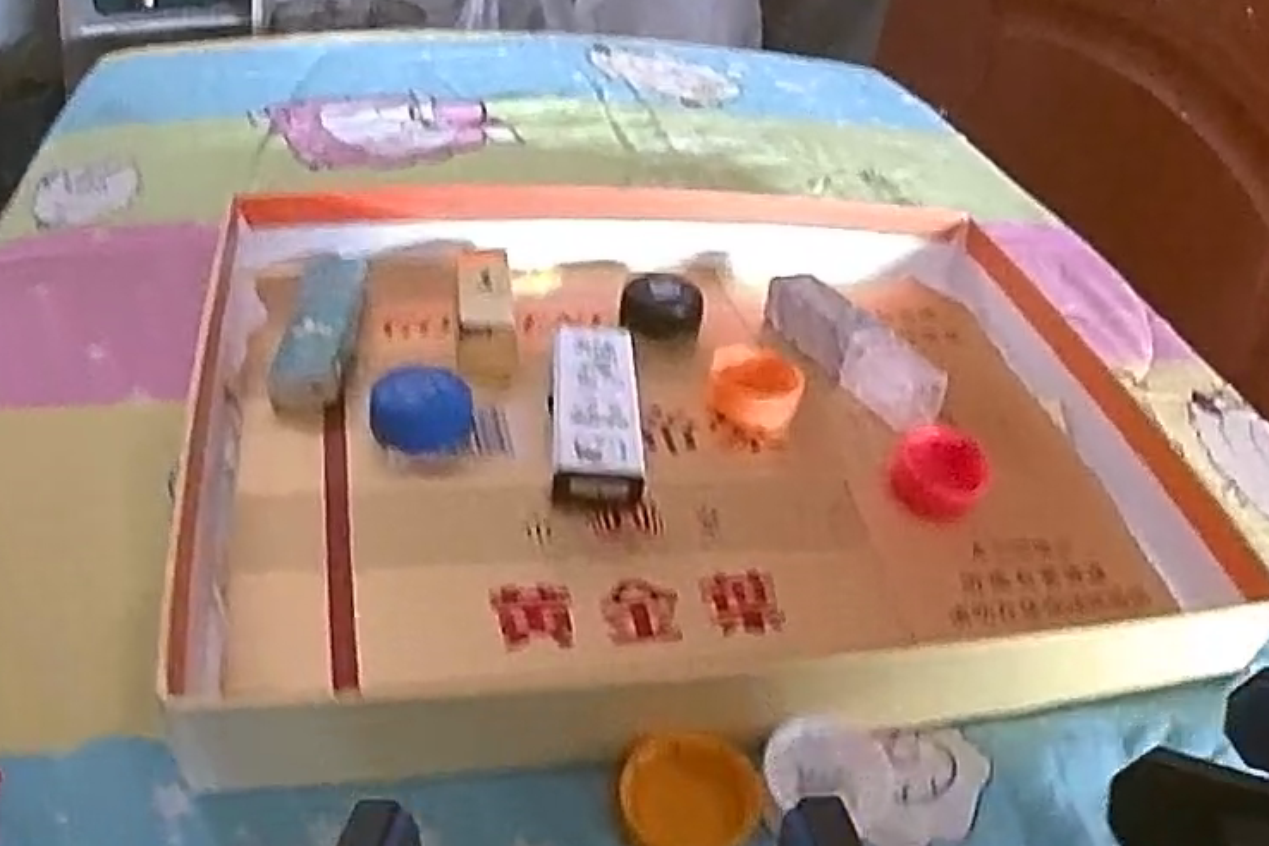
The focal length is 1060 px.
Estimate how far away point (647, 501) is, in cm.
29.6
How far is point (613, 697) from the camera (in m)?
0.218
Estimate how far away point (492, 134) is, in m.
0.495
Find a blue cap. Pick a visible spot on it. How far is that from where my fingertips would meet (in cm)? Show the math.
Where the fingertips would meet: pixel (606, 830), depth ≈ 13.1 cm
Blue cap: pixel (422, 411), depth ≈ 29.1 cm
Ahead = object depth − fingertip depth = 29.1 − 13.1 = 16.0 cm
Right of the fingertips ≈ -5.2 cm
Down from the fingertips ≈ -7.5 cm
Straight-line distance = √(ahead² + right² + down²) = √(16.0² + (-5.2)² + (-7.5)²) = 18.4 cm
